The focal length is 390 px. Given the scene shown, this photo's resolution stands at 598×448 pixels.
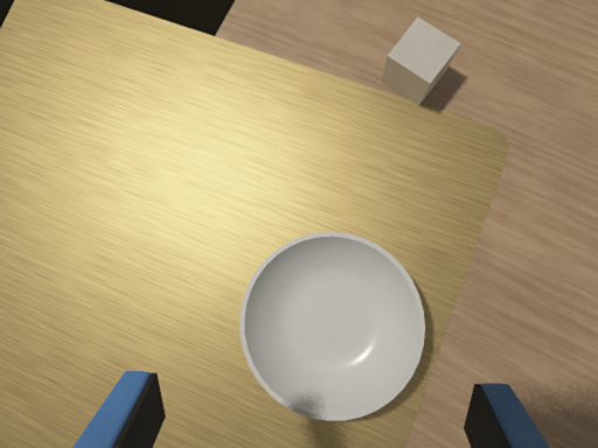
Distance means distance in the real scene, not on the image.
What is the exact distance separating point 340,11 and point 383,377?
26.1cm

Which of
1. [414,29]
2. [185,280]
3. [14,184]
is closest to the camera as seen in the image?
[414,29]

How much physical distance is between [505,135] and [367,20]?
131 millimetres

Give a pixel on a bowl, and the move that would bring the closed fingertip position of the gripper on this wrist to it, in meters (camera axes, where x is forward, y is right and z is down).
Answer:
[332,326], offset (0.131, 0.018, 0.010)

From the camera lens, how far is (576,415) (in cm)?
24.2

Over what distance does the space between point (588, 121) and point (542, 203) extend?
0.066 metres

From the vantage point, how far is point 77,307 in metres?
0.279

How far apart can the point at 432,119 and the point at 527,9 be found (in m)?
0.107

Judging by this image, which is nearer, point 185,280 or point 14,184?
point 185,280

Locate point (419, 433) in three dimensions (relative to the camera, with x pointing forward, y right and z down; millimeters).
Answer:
(249, 78, 134)

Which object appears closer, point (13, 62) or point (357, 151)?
point (357, 151)

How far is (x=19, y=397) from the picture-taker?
0.900ft

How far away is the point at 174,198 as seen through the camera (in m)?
0.283

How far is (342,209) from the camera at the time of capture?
0.272m

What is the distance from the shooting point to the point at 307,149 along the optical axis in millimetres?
279

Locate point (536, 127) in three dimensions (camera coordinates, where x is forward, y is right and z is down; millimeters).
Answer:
(268, 164, -67)

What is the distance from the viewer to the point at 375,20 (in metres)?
0.288

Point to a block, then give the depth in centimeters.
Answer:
(418, 61), 24.7 centimeters

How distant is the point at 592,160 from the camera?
0.261 metres
